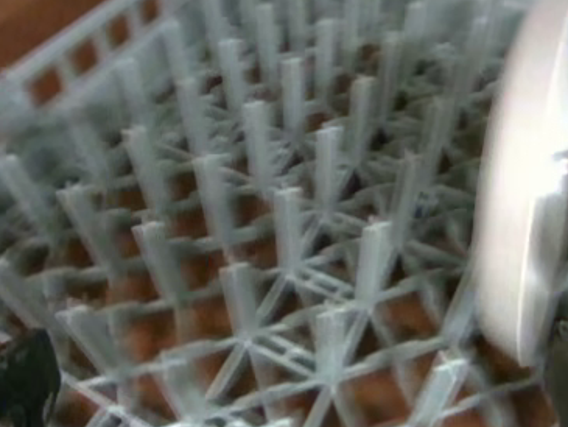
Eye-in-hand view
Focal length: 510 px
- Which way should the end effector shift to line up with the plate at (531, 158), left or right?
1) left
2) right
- 2
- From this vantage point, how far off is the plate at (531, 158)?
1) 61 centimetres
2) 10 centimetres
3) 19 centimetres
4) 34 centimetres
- 3
